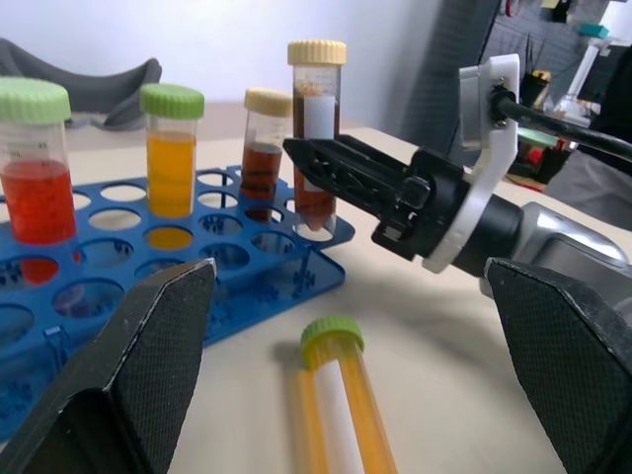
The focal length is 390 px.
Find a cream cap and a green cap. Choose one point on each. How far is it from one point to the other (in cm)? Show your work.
Cream cap: pixel (310, 51), depth ≈ 23.1 cm
Green cap: pixel (168, 101), depth ≈ 22.8 cm
Offset across the image ≈ 8.9 cm
Depth offset = 23.1 − 22.8 = 0.3 cm
Total distance = √(offset across the image² + depth offset²) = √(8.9² + 0.3²) = 8.9 cm
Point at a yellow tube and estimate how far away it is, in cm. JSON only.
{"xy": [356, 443], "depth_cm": 16.8}
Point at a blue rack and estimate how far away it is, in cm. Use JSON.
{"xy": [62, 290], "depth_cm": 18.7}
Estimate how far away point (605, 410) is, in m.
0.062
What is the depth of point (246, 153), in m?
0.302
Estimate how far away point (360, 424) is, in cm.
17.7
